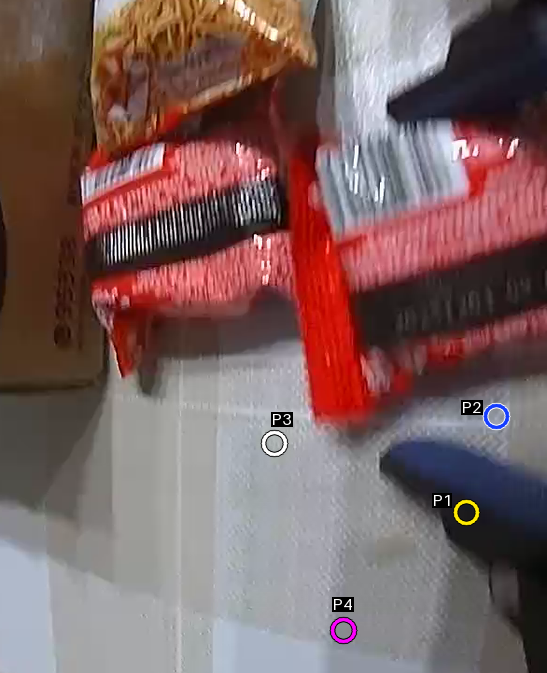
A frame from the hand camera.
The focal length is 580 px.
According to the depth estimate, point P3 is 16 cm from the camera.
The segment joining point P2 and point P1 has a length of 4 cm.
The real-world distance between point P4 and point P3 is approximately 6 cm.
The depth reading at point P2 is 13 cm.
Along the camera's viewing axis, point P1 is 9 cm out.
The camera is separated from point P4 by 14 cm.
